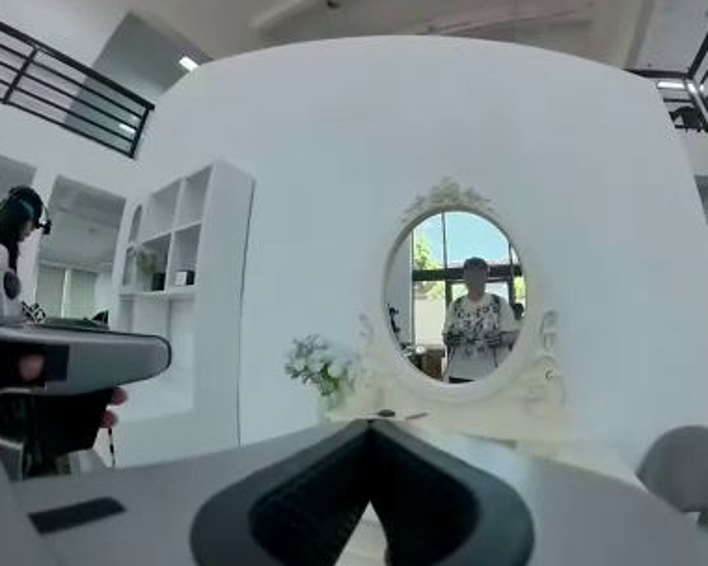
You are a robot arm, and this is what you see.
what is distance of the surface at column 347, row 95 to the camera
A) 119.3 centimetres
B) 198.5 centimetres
A) 119.3 centimetres
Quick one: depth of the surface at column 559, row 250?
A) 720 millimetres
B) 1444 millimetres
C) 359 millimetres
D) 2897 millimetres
A) 720 millimetres
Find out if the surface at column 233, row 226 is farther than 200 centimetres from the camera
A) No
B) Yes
A) No
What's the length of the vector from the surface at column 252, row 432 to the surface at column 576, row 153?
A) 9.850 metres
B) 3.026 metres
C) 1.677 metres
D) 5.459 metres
C) 1.677 metres
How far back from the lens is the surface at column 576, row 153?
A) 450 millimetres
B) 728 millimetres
B) 728 millimetres
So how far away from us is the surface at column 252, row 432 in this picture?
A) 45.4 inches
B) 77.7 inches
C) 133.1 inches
A) 45.4 inches
